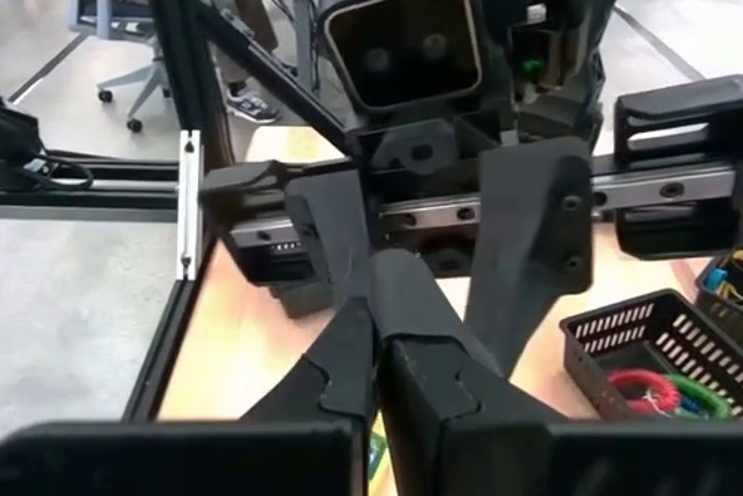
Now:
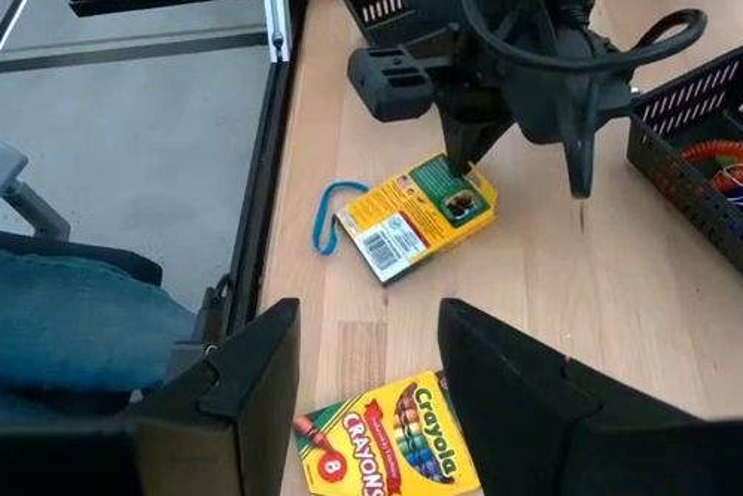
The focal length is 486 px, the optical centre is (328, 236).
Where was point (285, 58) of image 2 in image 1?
[191, 277]
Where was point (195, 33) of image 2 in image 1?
hidden
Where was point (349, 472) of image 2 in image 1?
out of view
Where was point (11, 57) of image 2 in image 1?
out of view
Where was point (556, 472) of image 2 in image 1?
on the gripper
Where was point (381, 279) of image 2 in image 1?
out of view
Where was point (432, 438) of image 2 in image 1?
out of view
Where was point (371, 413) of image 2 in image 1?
out of view
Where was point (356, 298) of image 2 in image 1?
out of view
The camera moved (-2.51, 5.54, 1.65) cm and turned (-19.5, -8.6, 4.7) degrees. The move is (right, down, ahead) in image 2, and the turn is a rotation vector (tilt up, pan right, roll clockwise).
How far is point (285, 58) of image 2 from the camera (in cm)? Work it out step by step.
Match in image 1: (191, 277)
Lens distortion: small
With the camera's turn undone = (191, 277) rotated by (19.5, 8.6, -4.7) degrees = (262, 118)
Disparity in y = 118 - 58 = 60 px
Pixels from centre = 118 - 236 = -118 px
Depth = (focal length * move down - pixels from centre * move ahead) / disparity = (486 * 5.54 - (-118) * 1.65) / 60 = (2692.44 - (-194.7)) / 60 = 2887.14 / 60 = 48.1 cm
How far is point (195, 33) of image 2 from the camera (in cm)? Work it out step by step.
Match in image 1: hidden, so can't triangulate
Depth by eye ~ 180.0 cm
